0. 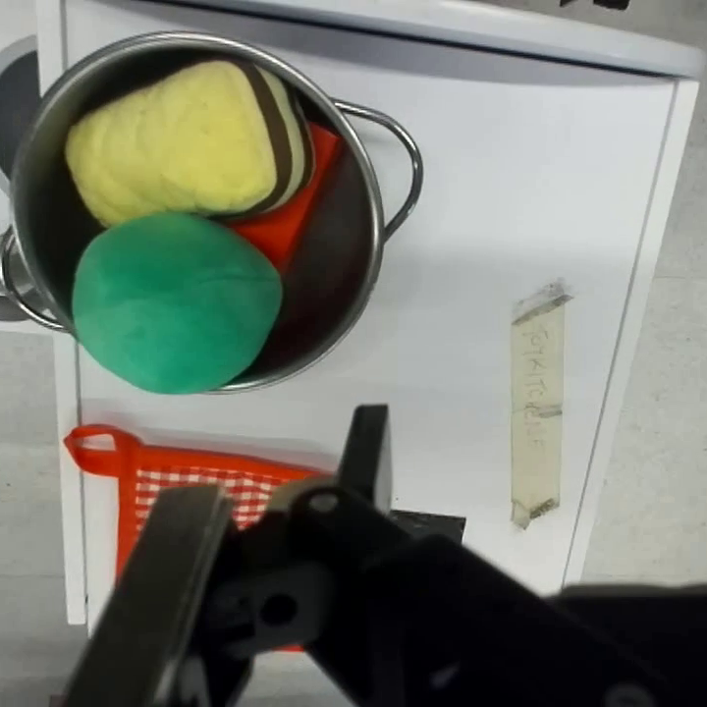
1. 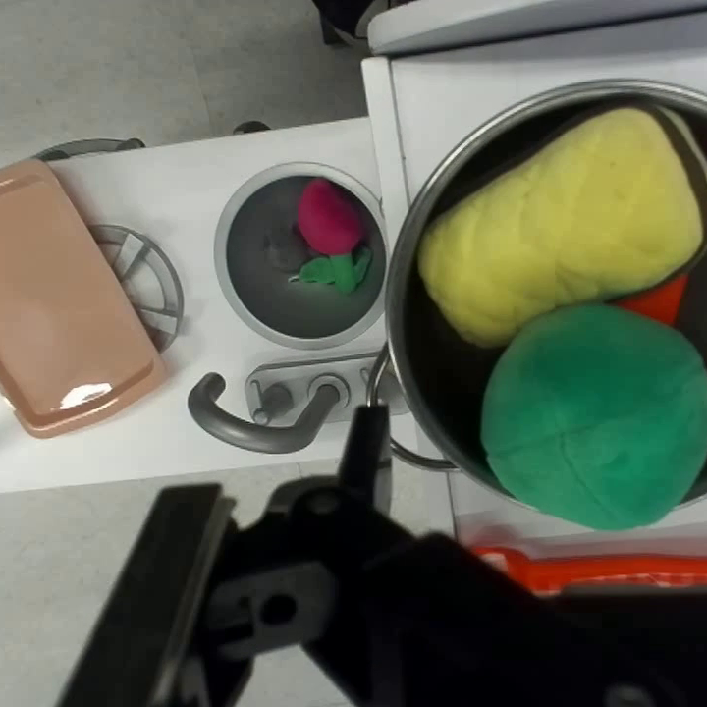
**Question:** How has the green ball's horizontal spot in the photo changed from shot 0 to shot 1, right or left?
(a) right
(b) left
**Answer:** a

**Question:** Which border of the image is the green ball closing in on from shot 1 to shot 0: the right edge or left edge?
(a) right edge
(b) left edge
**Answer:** b

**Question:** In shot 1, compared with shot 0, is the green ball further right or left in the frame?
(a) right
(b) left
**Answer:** a

